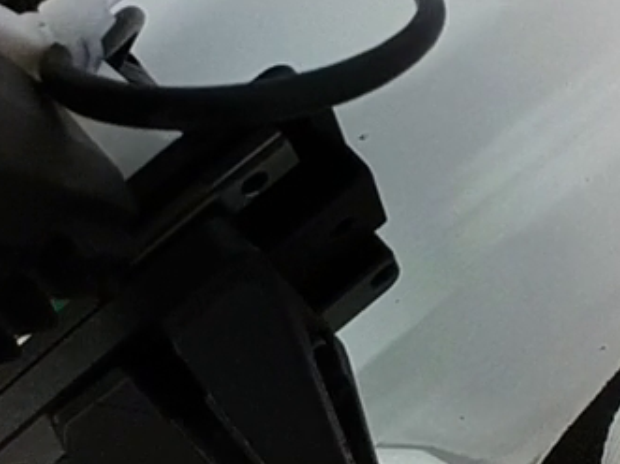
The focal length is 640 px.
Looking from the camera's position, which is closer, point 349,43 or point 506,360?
point 506,360

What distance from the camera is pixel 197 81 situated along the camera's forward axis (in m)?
0.41

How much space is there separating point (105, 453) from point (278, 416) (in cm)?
3.1

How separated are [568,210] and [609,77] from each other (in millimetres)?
74

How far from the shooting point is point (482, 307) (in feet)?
0.79

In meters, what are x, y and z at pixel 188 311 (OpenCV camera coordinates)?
(-0.020, 0.013, 0.103)

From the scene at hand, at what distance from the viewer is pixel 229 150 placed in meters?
0.11

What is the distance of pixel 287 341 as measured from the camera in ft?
0.34

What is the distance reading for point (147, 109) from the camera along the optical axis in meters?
0.07

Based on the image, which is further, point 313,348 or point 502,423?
point 502,423

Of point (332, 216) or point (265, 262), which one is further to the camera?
point (332, 216)

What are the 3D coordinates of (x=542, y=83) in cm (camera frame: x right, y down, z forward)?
(10.8, -7.0, 28.2)

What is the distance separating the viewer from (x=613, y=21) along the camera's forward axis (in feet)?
0.92

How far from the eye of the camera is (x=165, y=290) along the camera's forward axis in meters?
0.10

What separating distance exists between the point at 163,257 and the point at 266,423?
32mm

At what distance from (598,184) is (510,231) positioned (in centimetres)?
4.2

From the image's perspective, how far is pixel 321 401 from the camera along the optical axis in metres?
0.10

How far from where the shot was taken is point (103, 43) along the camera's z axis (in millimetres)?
87

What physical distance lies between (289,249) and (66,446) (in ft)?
0.19

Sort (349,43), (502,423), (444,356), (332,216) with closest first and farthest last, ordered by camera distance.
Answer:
(332,216) < (502,423) < (444,356) < (349,43)

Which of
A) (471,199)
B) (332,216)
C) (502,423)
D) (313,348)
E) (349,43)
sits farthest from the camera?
(349,43)

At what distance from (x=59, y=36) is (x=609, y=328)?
0.666 feet

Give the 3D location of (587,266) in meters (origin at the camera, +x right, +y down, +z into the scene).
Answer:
(0.104, 0.013, 0.228)
